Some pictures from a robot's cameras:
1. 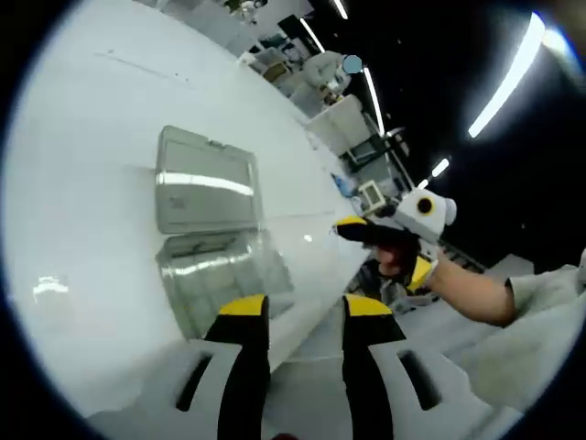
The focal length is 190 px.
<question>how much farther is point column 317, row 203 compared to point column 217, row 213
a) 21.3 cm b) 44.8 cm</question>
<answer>b</answer>
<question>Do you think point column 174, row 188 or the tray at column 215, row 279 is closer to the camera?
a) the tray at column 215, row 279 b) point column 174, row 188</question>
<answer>b</answer>
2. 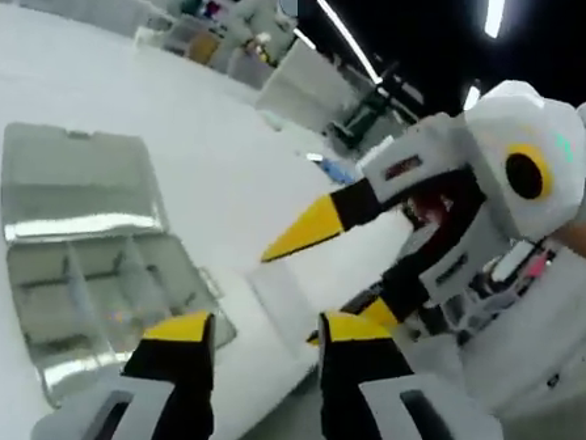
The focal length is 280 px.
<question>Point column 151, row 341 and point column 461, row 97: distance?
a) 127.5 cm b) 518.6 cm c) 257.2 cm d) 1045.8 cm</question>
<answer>b</answer>
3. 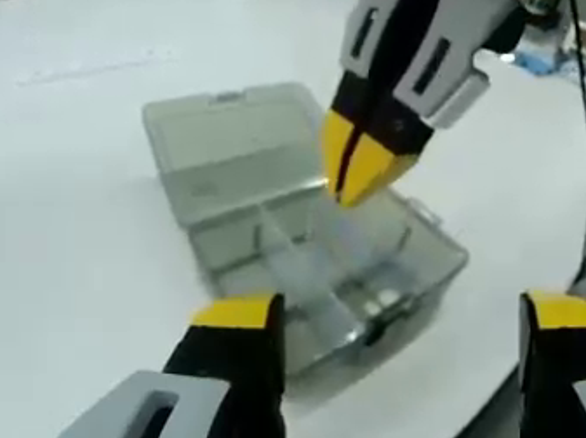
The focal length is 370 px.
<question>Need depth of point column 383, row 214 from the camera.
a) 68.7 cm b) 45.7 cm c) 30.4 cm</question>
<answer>c</answer>
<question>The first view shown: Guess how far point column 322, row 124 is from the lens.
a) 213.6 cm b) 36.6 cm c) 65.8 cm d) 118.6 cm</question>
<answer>d</answer>
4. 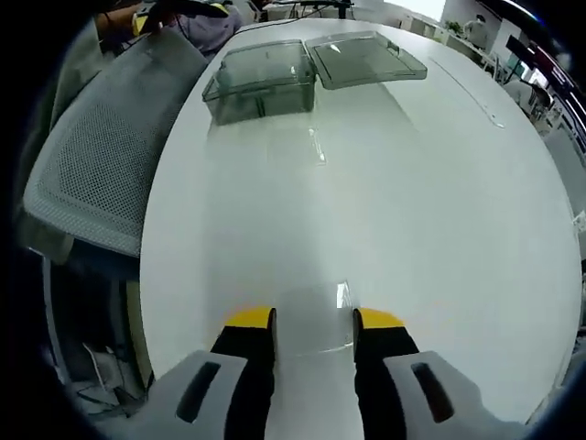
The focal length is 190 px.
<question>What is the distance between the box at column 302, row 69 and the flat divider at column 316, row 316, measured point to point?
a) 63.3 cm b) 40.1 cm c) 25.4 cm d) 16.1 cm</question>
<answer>c</answer>
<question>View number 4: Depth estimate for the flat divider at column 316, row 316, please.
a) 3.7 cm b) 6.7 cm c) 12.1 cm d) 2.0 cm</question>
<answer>c</answer>
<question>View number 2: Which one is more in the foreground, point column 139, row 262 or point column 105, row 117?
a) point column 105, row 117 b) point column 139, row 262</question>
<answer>b</answer>
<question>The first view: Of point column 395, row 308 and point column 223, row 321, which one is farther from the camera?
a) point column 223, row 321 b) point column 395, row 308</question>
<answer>b</answer>
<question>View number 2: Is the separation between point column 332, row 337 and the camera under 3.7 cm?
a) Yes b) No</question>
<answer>b</answer>
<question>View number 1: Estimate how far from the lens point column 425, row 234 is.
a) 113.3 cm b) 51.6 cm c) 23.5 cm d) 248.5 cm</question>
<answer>c</answer>
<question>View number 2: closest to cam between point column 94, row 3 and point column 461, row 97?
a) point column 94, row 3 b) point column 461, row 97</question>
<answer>a</answer>
